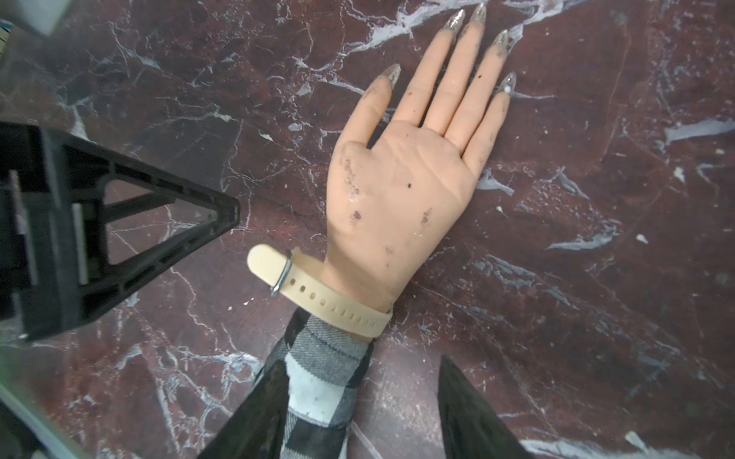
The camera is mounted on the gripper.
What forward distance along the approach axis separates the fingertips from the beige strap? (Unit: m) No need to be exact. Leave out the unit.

0.04

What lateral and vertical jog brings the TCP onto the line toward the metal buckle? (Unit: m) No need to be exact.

0.03 left and 0.02 up

